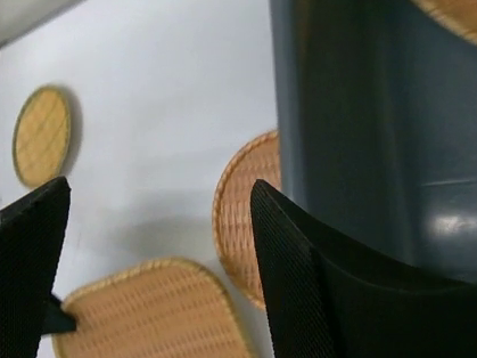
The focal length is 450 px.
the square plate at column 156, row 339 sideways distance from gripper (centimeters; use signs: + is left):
1.5
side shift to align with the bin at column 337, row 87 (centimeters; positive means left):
-12.6
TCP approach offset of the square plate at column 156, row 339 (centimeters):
4.8
